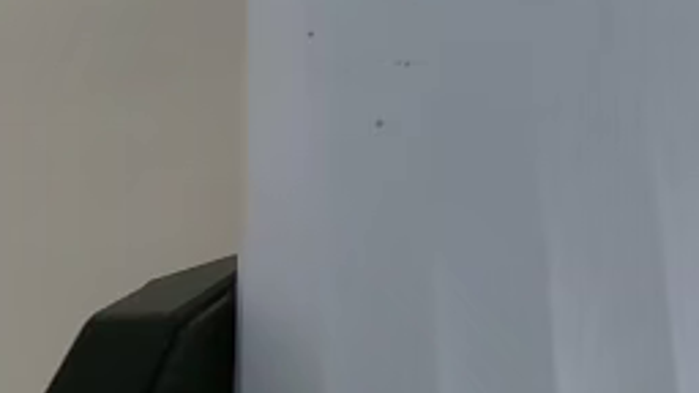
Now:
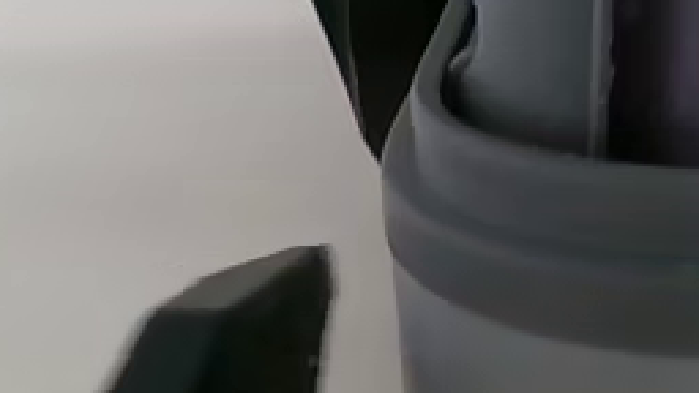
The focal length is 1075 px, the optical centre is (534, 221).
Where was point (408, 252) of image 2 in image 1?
moved
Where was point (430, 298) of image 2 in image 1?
moved
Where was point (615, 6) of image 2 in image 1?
out of view
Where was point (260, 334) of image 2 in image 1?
on the gripper
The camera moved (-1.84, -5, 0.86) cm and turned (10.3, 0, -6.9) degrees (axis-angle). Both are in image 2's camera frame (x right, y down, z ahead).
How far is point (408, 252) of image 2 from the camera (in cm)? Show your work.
Match in image 1: it moved, so can't triangulate
Estimated depth ≈ 7.7 cm
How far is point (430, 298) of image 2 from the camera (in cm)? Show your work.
Match in image 1: it moved, so can't triangulate
Estimated depth ≈ 7.7 cm
